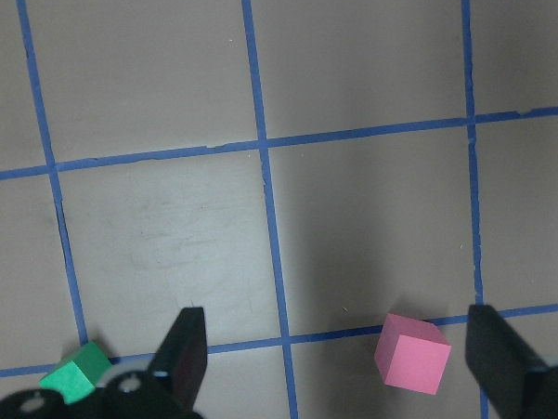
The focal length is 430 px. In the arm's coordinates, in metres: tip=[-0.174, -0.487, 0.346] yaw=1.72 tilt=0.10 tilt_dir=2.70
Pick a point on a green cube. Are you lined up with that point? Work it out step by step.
Green cube: at (80, 370)
Spot straight below the gripper: (305, 205)
Error right in the picture ≈ -0.251 m
Error up in the picture ≈ -0.170 m
Picture right, in the arm's axes = (cos(yaw), sin(yaw)) = (cos(1.72), sin(1.72)) = (-0.149, 0.989)
Picture up, in the arm's axes = (-sin(yaw), cos(yaw)) = (-0.989, -0.149)
Move = error right × picture right + error up × picture up = -0.251 × (-0.149, 0.989) + (-0.170) × (-0.989, -0.149) = (0.206, -0.223) m
Goal = tip + move = (-0.174, -0.487) + (0.206, -0.223) = (0.032, -0.710) m
Distance to move = √(0.206² + (-0.223)²) = 0.304 m
Lined up (within 0.02 m)? 0.304 ≥ 0.02, so no
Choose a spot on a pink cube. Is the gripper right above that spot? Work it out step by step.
Pink cube: at (413, 353)
Spot straight below the gripper: (305, 205)
Error right in the picture ≈ 0.114 m
Error up in the picture ≈ -0.159 m
Picture right, in the arm's axes = (cos(yaw), sin(yaw)) = (cos(1.72), sin(1.72)) = (-0.149, 0.989)
Picture up, in the arm's axes = (-sin(yaw), cos(yaw)) = (-0.989, -0.149)
Move = error right × picture right + error up × picture up = 0.114 × (-0.149, 0.989) + (-0.159) × (-0.989, -0.149) = (0.140, 0.136) m
Goal = tip + move = (-0.174, -0.487) + (0.140, 0.136) = (-0.034, -0.351) m
Distance to move = √(0.140² + 0.136²) = 0.195 m
Lined up (within 0.02 m)? 0.195 ≥ 0.02, so no
